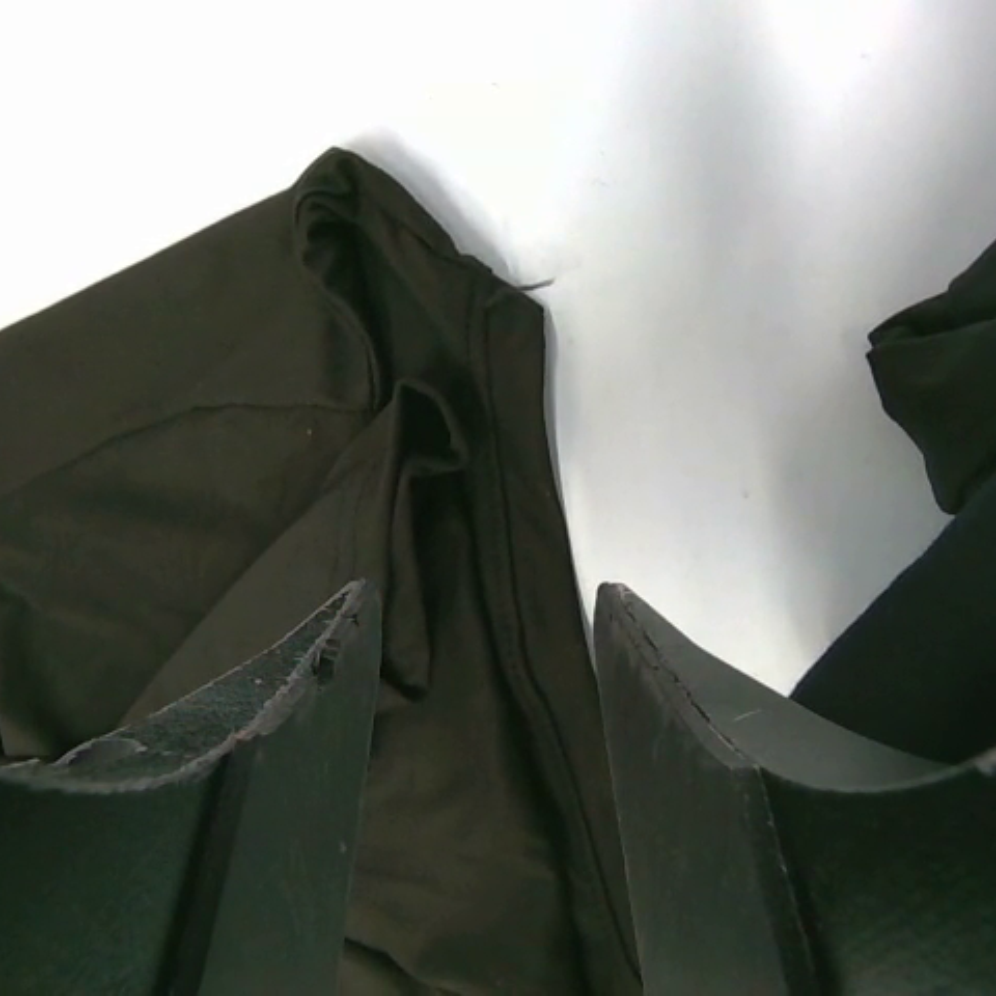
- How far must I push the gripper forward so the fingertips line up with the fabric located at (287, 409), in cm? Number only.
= 9.4
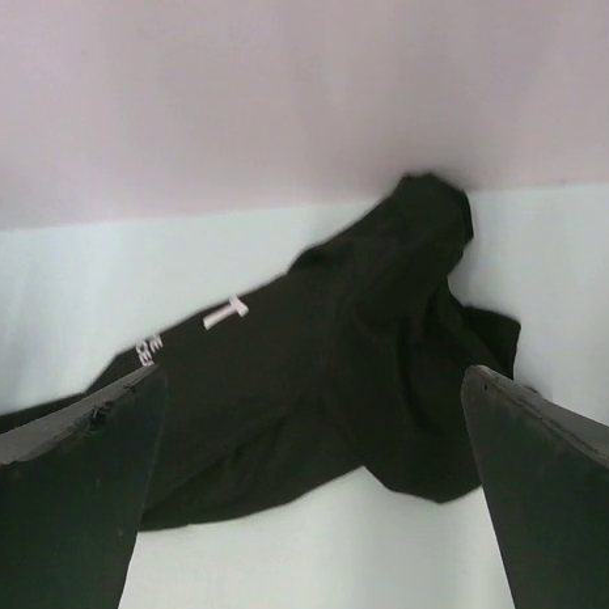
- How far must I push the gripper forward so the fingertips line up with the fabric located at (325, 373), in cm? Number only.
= 14.5
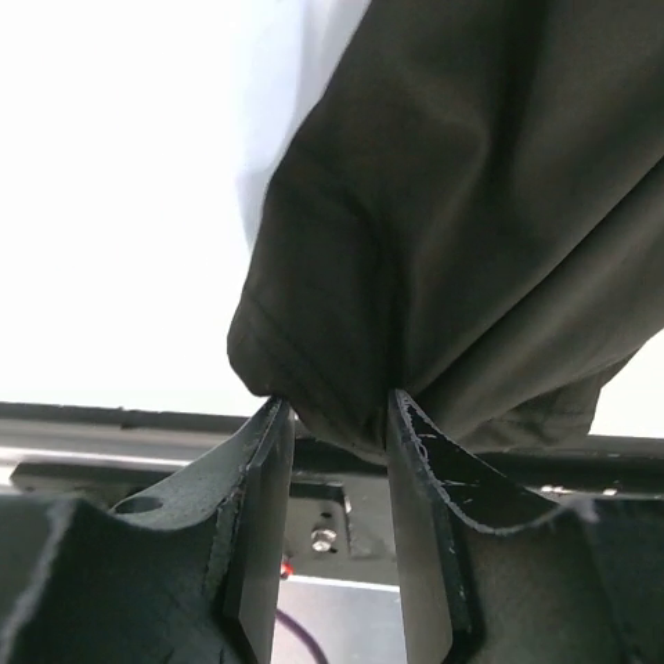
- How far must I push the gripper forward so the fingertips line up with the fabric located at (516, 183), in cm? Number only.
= 3.5
